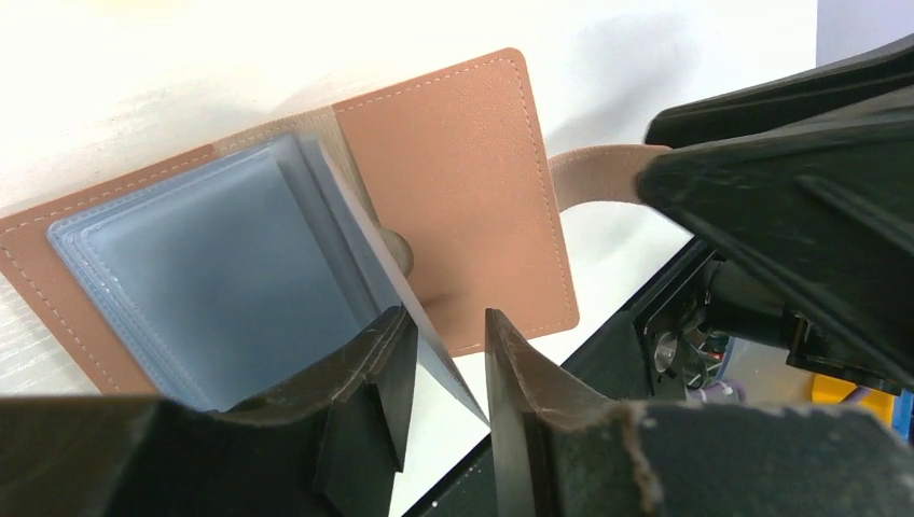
the brown card holder at [432, 142] horizontal offset from tool tip (millimeters; use signs: + is right) ... -5
TCP approach distance the brown card holder at [432, 142] (millimeters) ... 40
